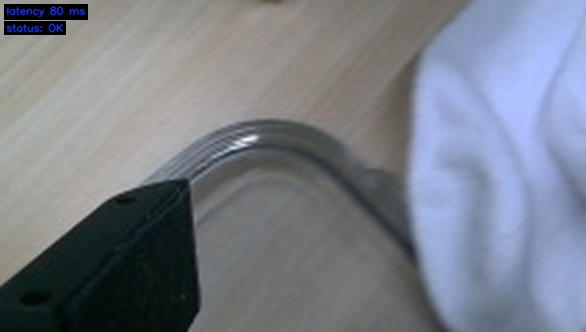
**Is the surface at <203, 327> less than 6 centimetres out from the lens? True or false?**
false

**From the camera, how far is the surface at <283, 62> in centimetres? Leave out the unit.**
17.4

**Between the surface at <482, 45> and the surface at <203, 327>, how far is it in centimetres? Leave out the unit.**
10.4

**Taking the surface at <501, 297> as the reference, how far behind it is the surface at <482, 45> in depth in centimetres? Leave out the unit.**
3.0

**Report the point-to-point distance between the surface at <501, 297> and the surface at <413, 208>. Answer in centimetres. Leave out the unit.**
2.9

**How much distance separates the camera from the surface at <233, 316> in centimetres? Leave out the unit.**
14.8

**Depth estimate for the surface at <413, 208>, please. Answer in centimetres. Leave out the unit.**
14.0

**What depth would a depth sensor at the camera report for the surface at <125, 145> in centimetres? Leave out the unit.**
16.9

